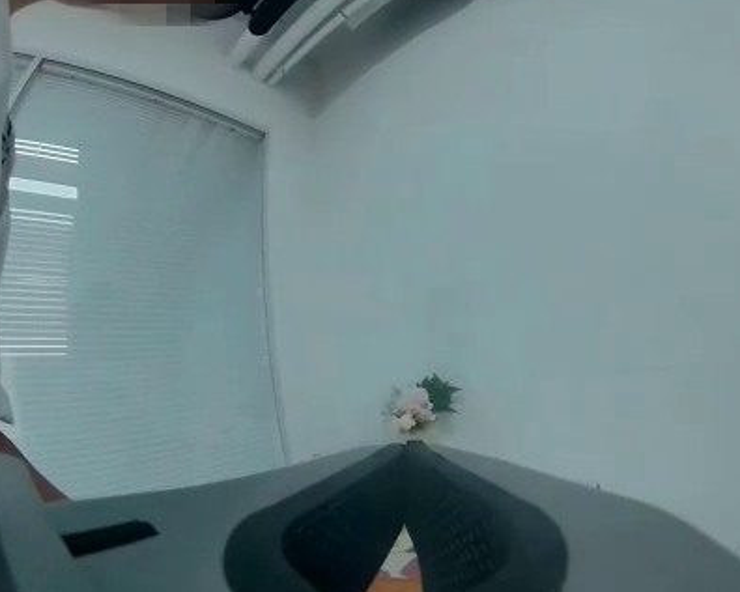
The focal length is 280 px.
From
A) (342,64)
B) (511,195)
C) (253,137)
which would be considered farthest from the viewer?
(342,64)

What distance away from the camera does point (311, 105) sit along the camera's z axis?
4.952 ft

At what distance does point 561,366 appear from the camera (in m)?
0.644

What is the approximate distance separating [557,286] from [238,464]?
1177mm

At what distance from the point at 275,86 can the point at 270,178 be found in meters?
0.620

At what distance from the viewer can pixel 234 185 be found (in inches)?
43.81

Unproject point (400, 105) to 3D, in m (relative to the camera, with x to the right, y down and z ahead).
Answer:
(0.114, -0.820, 1.080)

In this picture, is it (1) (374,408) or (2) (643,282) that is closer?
(2) (643,282)

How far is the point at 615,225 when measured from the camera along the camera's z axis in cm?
56.8

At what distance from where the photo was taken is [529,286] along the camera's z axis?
71.6 centimetres

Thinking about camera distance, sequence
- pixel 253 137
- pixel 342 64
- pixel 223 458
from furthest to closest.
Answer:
pixel 342 64
pixel 253 137
pixel 223 458

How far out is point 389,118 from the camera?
1112 mm

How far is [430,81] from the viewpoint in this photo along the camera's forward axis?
989 millimetres

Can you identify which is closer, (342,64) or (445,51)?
(445,51)

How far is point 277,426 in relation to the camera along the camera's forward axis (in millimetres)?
1023

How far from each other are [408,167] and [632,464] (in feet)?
3.980

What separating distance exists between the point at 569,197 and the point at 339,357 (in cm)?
100.6

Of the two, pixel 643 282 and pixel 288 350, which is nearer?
pixel 643 282

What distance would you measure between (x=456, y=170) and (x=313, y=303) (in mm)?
806

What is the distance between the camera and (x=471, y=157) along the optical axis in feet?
2.811

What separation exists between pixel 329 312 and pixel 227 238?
515mm

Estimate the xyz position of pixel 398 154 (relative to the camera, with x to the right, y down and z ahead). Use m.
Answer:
(0.106, -0.570, 1.060)

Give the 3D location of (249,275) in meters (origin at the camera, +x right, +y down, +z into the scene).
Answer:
(-0.477, -0.081, 1.093)
